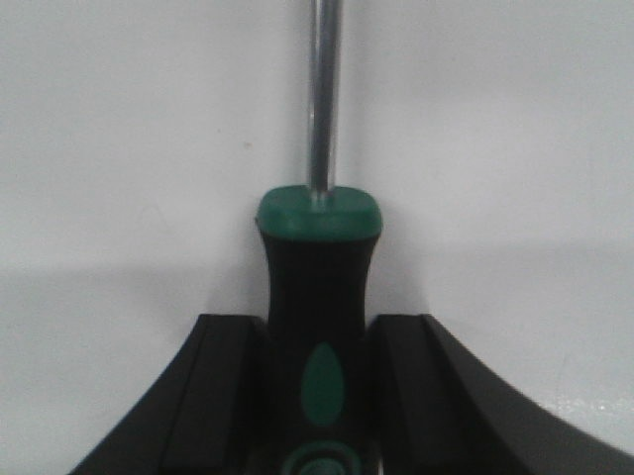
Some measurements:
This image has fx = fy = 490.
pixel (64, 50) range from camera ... 4 in
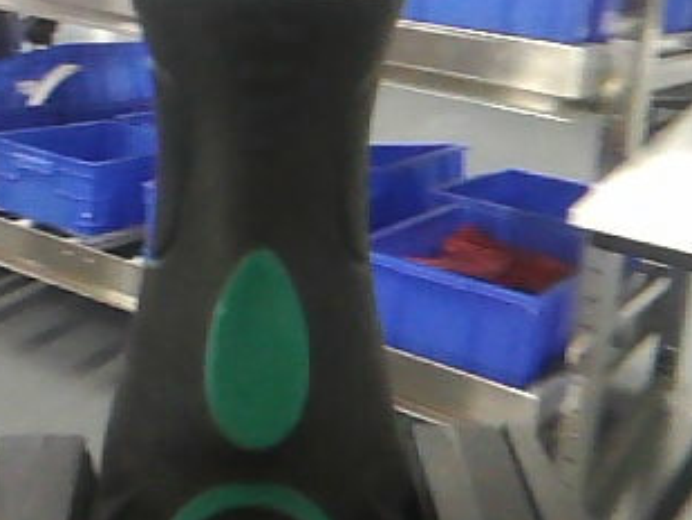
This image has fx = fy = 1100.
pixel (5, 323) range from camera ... 97 in
